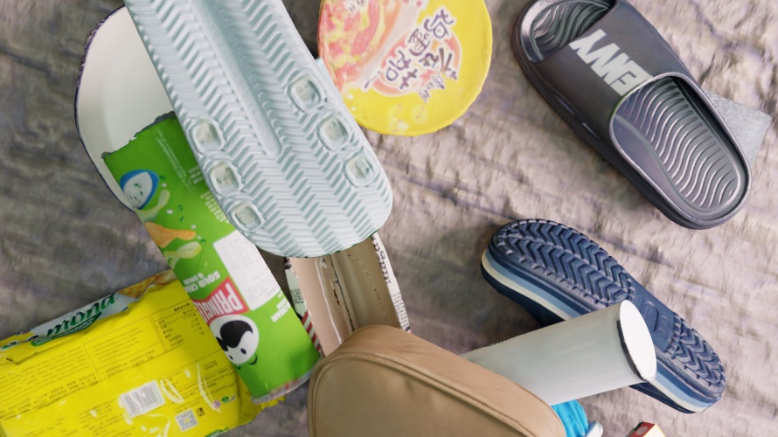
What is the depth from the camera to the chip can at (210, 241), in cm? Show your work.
Edges: (136, 135), (293, 389)
Actual size across the line of sight: about 24.3 cm
Apparent size = sqrt((293 - 136)^2 + (389 - 135)^2) = 299 px
Focal length: about 800 px
Distance from the camera = focal length * actual size / apparent size = 800 * 24.3 / 299 = 65.0 cm
